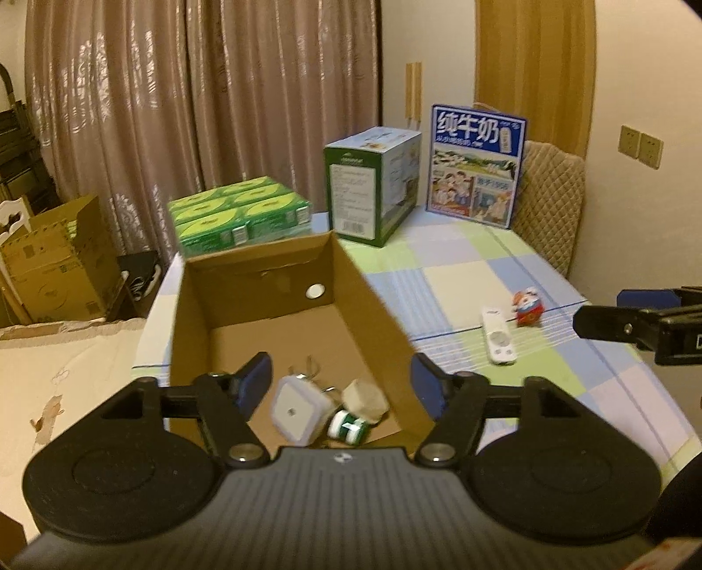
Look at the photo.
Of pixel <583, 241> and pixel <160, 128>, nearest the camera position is pixel <583, 241>.
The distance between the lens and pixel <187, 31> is 1.028 m.
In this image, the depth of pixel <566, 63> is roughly 0.650 m.
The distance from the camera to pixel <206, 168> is 1.373 m.
